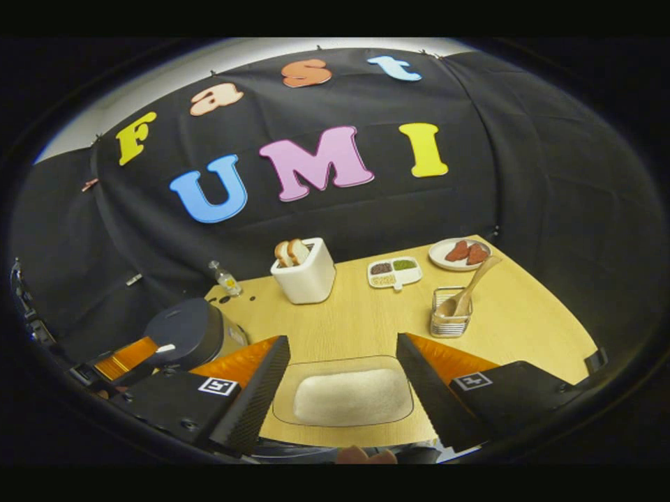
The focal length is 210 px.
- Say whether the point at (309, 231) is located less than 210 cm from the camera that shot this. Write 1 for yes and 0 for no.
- 1
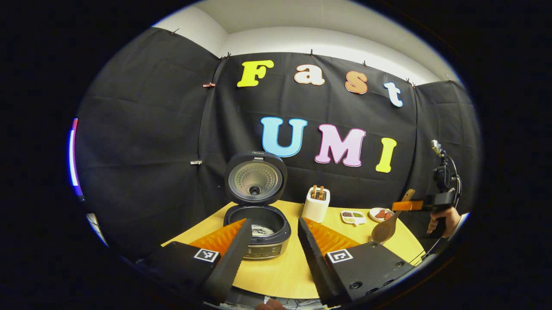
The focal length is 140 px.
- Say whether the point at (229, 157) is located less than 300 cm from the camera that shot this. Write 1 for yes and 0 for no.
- 1
